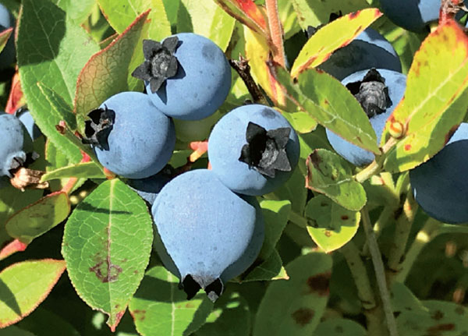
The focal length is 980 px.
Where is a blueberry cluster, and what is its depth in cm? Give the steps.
Location: (196, 196)
Endpoints: (156, 42), (233, 276)
Apparent span = √((233 - 156)² + (276 - 42)²) = 246 px
Real span ≈ 2.4 cm
Depth = focal length × real span / apparent span = 980 × 2.4 / 246 = 9.6 cm
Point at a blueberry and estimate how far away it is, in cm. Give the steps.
Location: (206, 231)
Endpoints: (186, 172), (223, 288)
Apparent span = √((223 - 186)² + (288 - 172)²) = 122 px
Real span ≈ 1.2 cm
Depth = focal length × real span / apparent span = 980 × 1.2 / 122 = 9.6 cm
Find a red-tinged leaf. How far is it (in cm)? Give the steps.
Location: (111, 69)
Endpoints: (76, 116), (148, 10)
Apparent span = √((148 - 76)² + (116 - 10)²) = 128 px
Real span ≈ 1.3 cm
Depth = focal length × real span / apparent span = 980 × 1.3 / 128 = 10.0 cm
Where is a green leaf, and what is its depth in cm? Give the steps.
Location: (108, 247)
Endpoints: (111, 328), (115, 178)
Apparent span = √((115 - 111)² + (328 - 178)²) = 150 px
Real span ≈ 1.5 cm
Depth = focal length × real span / apparent span = 980 × 1.5 / 150 = 9.8 cm
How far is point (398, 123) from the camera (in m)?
0.090
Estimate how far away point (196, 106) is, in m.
0.095
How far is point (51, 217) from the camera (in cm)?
10.7
